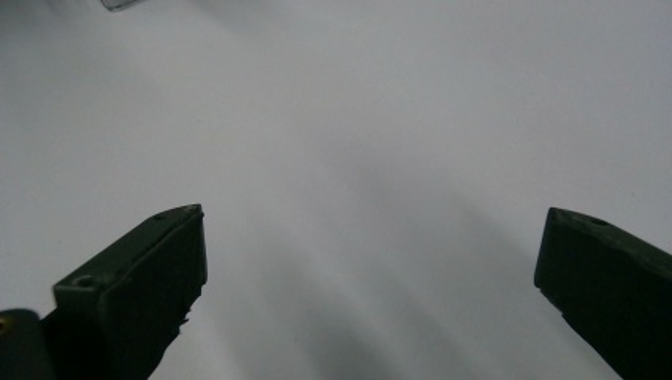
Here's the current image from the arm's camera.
[INFO] viewer distance to point x=485, y=87 (mm): 197
[INFO] point x=515, y=130 → point x=574, y=219 length (mm): 113
[INFO] point x=515, y=130 observed depth (mm): 179
[INFO] point x=374, y=22/point x=574, y=219 farther from lens: point x=374, y=22
[INFO] point x=217, y=334 depth from viewpoint (mm): 136
[INFO] distance from camera to point x=604, y=53 (mm): 205
[INFO] lens-to-point x=427, y=116 distance (mm): 189
[INFO] Distance (point x=604, y=53, point x=374, y=22) (mm): 143
